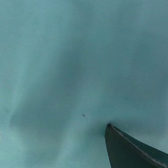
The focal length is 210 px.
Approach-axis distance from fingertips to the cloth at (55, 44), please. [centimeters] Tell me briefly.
The gripper's remaining advance to be level with the cloth at (55, 44) is 4.8cm.
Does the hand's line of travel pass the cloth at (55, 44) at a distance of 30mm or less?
No.
